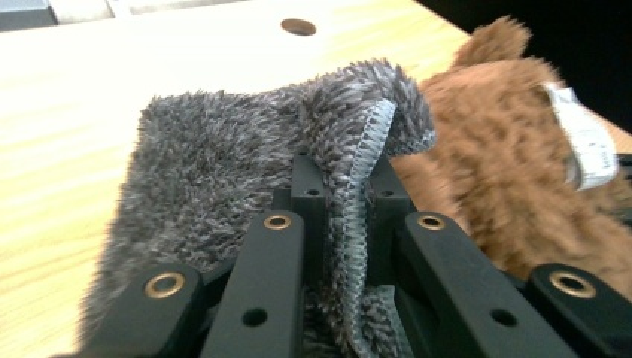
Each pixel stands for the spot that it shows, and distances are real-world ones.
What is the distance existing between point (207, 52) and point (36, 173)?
0.667 ft

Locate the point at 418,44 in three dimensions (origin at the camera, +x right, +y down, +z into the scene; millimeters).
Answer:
(143, -190, 452)

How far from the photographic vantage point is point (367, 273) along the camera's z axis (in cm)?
8.9

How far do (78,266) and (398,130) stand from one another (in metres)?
0.206

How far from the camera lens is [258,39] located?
0.393m

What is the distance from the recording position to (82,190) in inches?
9.04

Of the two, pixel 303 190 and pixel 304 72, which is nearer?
pixel 303 190

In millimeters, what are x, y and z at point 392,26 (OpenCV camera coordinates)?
(113, -226, 475)

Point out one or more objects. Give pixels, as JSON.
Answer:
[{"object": "shaggy grey microfibre cloth", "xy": [224, 172]}]

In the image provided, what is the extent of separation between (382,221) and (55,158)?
0.876 feet

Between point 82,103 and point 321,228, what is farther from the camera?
point 82,103

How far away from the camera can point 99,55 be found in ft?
1.068

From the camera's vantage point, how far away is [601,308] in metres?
0.054

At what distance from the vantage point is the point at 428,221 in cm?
7.9

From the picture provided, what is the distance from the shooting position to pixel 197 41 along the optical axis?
0.370 meters

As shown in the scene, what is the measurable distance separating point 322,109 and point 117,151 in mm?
215

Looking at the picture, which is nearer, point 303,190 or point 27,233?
point 303,190

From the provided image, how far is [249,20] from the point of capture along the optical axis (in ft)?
1.373
